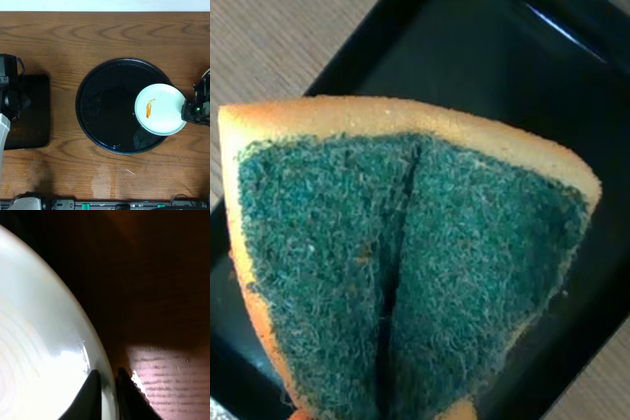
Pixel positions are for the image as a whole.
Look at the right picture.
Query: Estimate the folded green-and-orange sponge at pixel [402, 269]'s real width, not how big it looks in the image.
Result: Somewhere near 4.8 centimetres.
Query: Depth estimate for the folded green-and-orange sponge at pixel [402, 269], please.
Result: Roughly 7.5 centimetres.
